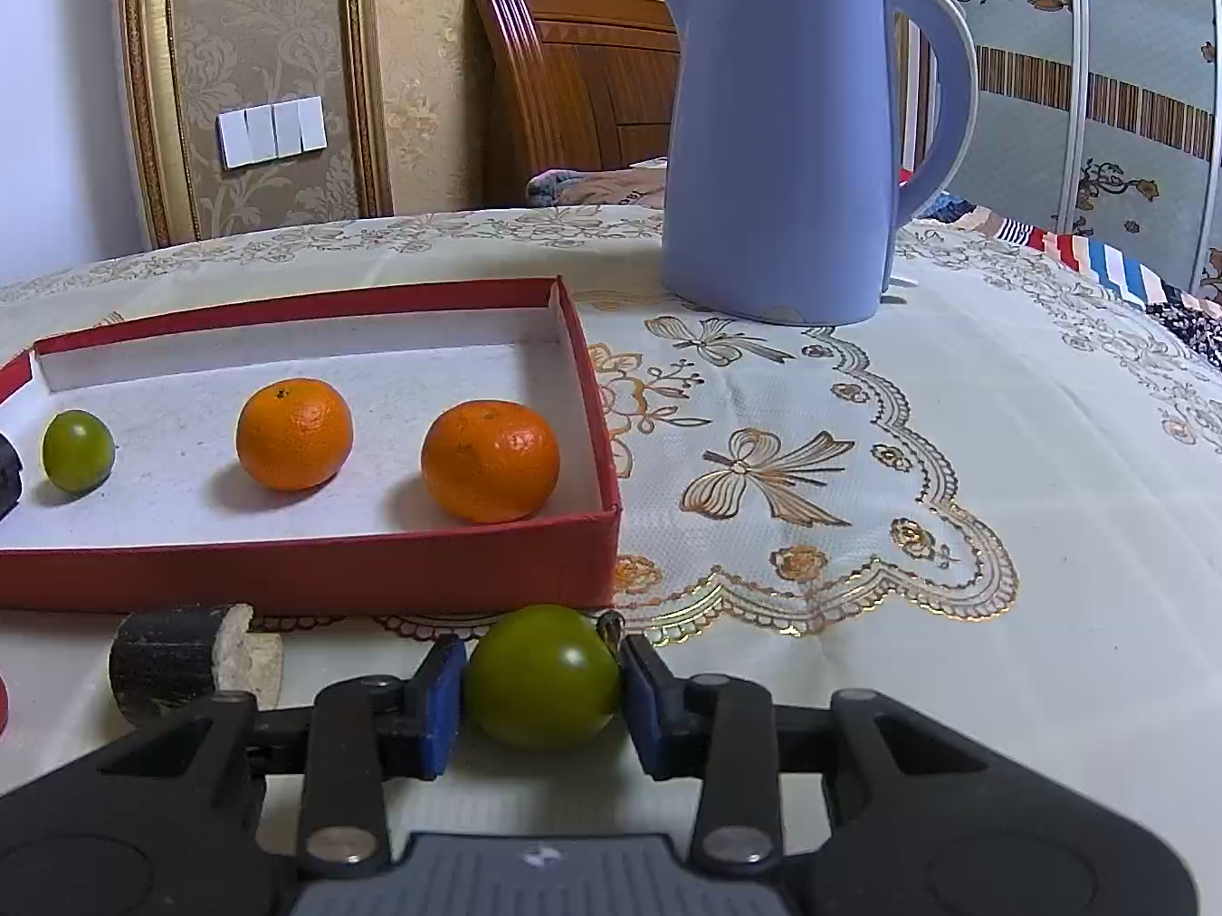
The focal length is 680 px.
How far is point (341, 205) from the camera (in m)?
1.021
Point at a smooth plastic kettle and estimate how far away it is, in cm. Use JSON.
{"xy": [787, 201], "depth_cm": 33.4}
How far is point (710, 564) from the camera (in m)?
0.201
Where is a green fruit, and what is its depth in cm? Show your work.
Position in the image: (540, 682)
Opposite edges: (541, 605), (541, 749)
Span in pixels = 749 - 605 = 144 px
Actual span ≈ 2.8 cm
Distance from the camera = focal length × actual span / span in pixels = 680 × 2.8 / 144 = 13.2 cm
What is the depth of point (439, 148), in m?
1.127
